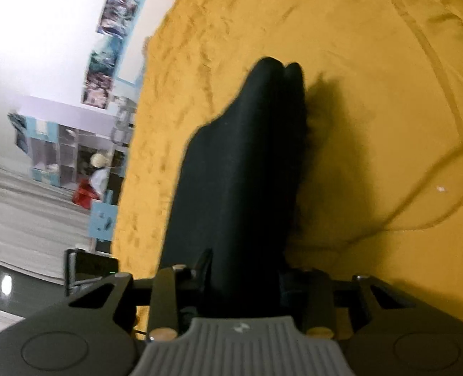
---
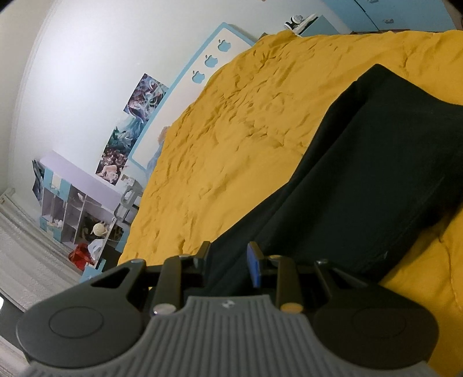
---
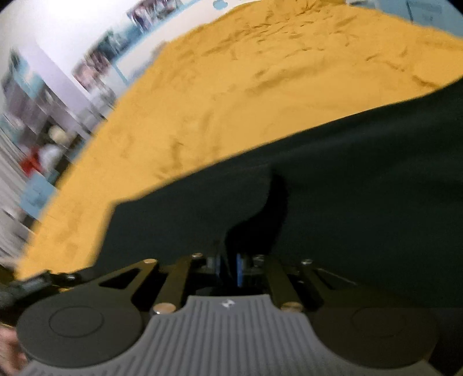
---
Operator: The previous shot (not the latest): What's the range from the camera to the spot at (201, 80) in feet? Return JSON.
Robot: {"result_ft": 5.5}
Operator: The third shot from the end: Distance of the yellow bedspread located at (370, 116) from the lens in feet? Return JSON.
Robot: {"result_ft": 0.5}
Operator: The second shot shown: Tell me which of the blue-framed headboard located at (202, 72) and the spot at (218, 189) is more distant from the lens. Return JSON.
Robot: {"result": "blue-framed headboard located at (202, 72)"}
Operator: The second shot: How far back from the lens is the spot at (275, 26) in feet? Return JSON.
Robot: {"result_ft": 4.7}
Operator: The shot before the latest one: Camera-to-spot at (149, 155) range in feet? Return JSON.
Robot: {"result_ft": 6.8}
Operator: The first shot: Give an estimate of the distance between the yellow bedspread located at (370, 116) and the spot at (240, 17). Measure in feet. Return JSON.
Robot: {"result_ft": 1.8}
